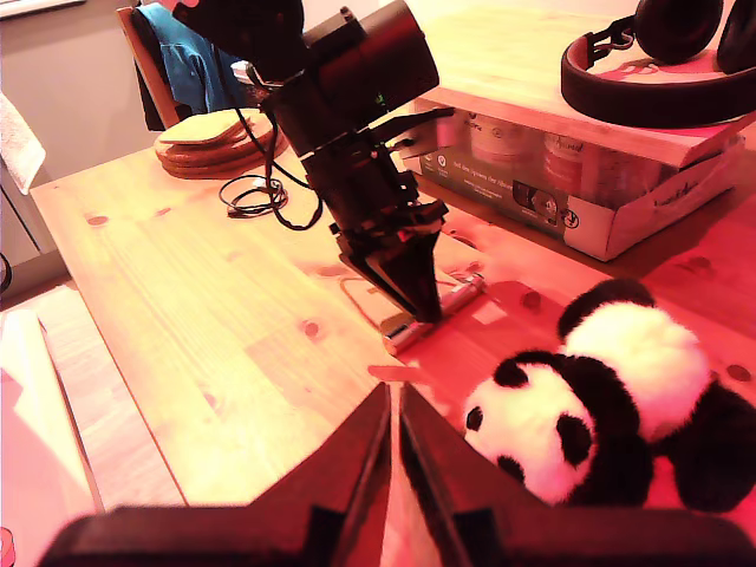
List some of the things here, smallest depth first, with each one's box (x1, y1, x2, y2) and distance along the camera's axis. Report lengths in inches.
- black and white panda plush: [465, 280, 756, 511]; 11.4 in
- black headphones: [561, 0, 756, 128]; 18.2 in
- wooden board: [33, 150, 756, 503]; 18.3 in
- wooden board: [423, 6, 725, 167]; 21.8 in
- round wooden coaster: [157, 109, 262, 145]; 31.9 in
- white towel: [0, 92, 46, 195]; 62.4 in

